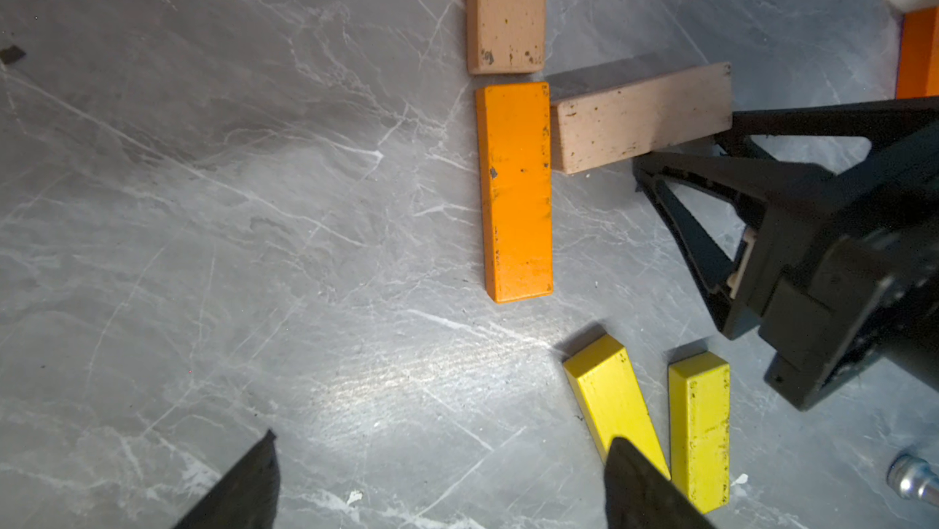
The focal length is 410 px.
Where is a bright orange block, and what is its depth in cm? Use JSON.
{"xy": [509, 107], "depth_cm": 16.7}
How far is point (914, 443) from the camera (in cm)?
31.0
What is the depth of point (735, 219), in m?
0.227
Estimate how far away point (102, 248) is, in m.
0.153
